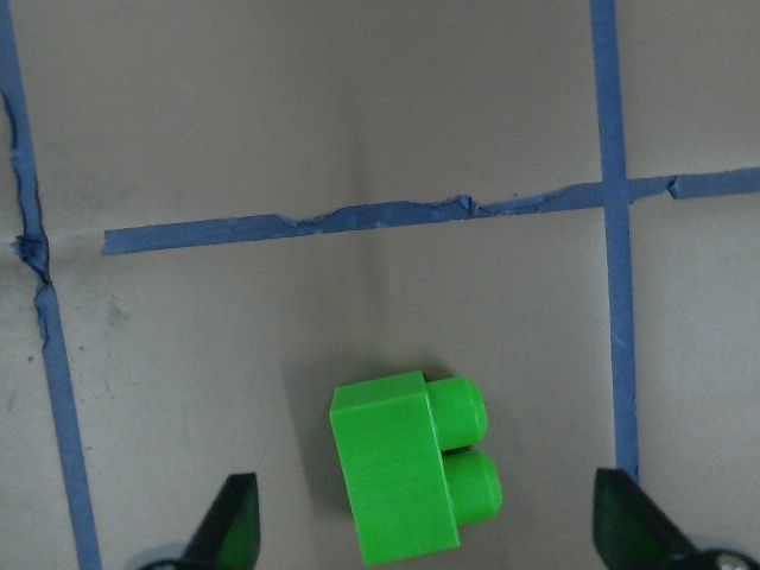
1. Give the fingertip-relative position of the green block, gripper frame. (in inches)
Left by 0 in / down by 1 in / forward by 2 in.
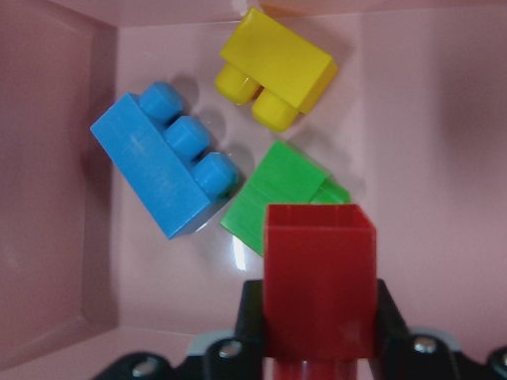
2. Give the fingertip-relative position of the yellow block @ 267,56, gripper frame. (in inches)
Left by 1 in / up by 4 in / forward by 5 in.
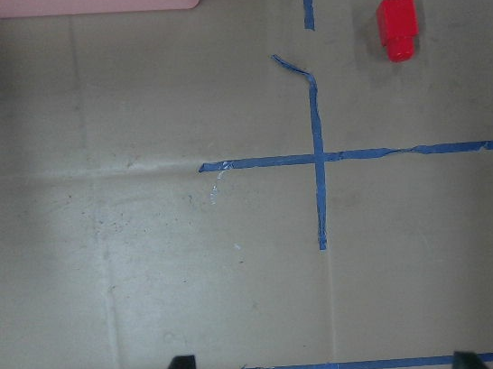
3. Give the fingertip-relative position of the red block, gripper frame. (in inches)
Right by 4 in / up by 9 in / forward by 11 in.
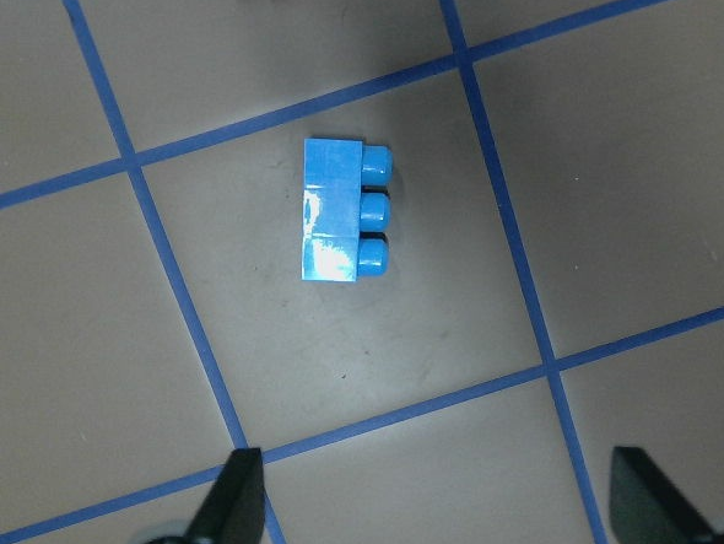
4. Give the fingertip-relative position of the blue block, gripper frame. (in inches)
Left by 2 in / up by 4 in / forward by 9 in.
